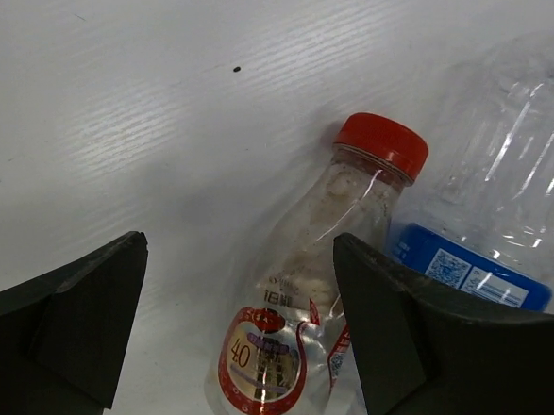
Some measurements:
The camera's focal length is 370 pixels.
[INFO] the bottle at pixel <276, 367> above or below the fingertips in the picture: Below.
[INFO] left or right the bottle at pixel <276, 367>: Right.
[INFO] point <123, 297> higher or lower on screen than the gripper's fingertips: Lower.
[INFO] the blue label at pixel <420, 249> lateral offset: 7.9 centimeters to the right.
